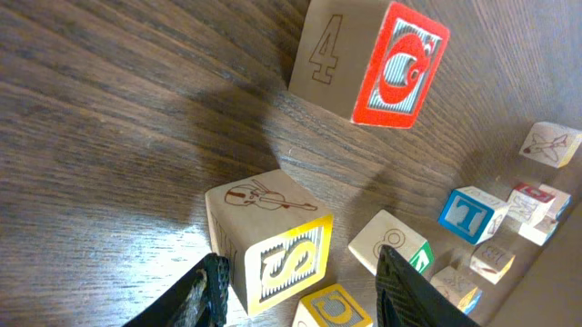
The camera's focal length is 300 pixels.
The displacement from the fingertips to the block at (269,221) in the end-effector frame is 5 mm left, 20 mm up and 1 mm back.
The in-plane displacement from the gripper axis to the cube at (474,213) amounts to 130 mm right and 50 mm down.
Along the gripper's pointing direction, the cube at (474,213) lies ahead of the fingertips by 100 mm.
